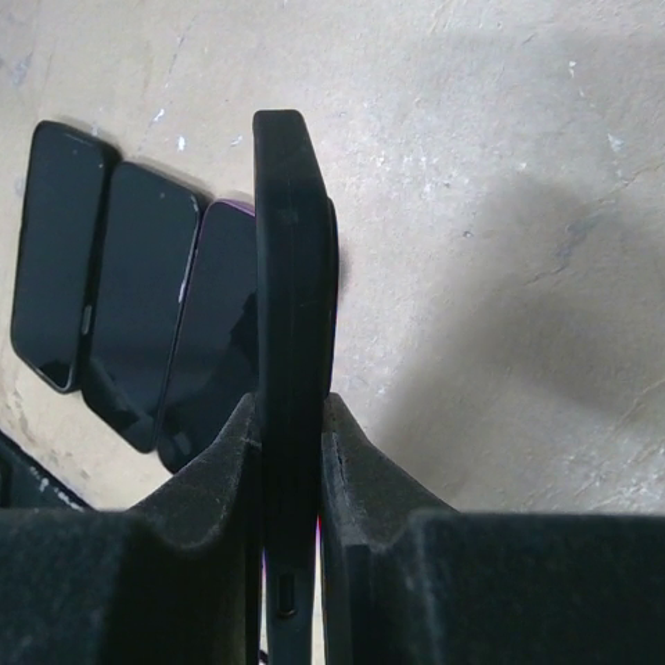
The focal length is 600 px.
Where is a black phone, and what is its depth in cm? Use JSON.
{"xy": [294, 250], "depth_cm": 9.7}
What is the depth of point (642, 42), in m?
0.173
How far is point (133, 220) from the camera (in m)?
0.306
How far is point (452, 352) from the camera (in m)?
0.221
